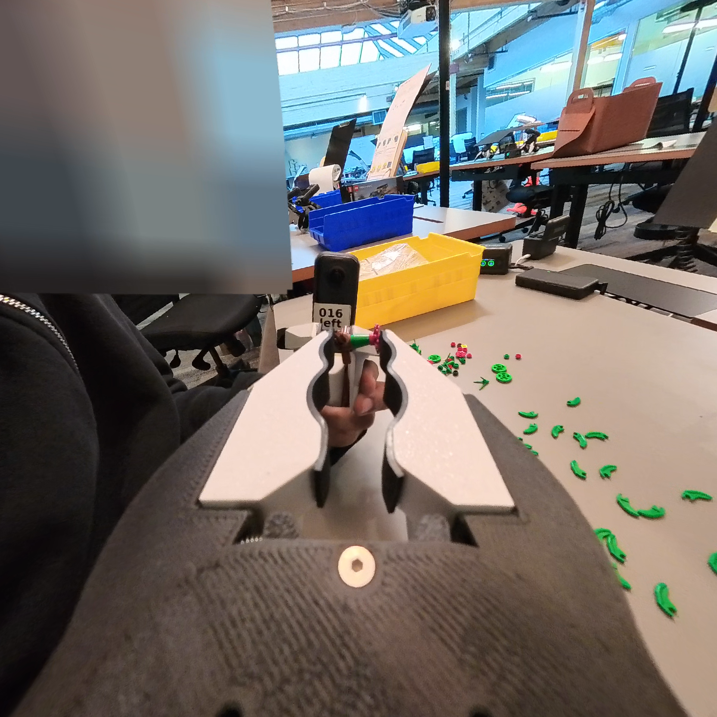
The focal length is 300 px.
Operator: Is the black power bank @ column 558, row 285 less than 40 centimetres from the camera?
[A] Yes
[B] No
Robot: [B]
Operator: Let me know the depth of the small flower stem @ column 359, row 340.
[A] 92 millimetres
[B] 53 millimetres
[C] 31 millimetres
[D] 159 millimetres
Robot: [D]
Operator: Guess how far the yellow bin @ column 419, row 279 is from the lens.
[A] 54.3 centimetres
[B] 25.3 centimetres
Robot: [A]
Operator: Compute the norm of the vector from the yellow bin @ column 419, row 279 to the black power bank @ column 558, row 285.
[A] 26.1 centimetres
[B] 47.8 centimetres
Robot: [A]
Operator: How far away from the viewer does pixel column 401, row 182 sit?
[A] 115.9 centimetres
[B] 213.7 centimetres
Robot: [A]
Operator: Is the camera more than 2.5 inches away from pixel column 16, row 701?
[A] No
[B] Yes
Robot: [B]
